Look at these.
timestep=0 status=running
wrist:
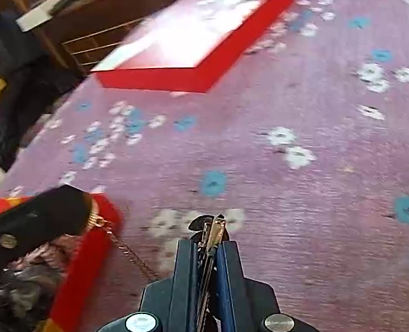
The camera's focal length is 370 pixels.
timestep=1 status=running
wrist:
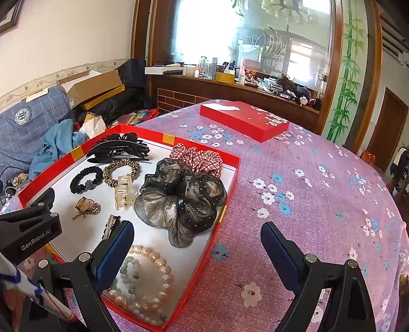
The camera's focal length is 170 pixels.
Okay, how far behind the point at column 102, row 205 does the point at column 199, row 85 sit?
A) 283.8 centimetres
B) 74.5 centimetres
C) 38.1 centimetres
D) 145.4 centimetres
B) 74.5 centimetres

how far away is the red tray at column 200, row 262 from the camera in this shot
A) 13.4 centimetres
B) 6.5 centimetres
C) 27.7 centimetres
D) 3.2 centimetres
A) 13.4 centimetres

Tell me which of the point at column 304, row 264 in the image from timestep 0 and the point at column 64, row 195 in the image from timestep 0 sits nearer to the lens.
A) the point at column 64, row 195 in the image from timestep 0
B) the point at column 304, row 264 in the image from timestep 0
A) the point at column 64, row 195 in the image from timestep 0

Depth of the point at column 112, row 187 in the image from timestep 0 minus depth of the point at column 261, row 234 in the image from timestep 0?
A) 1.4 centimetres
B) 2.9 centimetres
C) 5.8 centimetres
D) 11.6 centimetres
D) 11.6 centimetres

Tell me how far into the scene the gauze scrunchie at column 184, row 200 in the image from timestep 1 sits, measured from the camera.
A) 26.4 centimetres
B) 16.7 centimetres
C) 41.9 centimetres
B) 16.7 centimetres

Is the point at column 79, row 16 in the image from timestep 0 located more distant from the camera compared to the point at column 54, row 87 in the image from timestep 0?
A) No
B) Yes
A) No

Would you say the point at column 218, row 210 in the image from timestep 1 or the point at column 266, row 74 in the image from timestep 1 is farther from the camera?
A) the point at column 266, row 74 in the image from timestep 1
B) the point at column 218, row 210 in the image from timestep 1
A) the point at column 266, row 74 in the image from timestep 1

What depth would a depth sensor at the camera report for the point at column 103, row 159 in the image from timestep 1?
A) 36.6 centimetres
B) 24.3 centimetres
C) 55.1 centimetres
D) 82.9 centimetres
B) 24.3 centimetres

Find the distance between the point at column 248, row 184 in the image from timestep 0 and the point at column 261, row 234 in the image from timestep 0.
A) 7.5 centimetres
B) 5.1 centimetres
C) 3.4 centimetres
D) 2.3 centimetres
B) 5.1 centimetres

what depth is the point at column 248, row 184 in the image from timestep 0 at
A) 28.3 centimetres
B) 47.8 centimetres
A) 28.3 centimetres

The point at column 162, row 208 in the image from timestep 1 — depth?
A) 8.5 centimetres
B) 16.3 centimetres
B) 16.3 centimetres

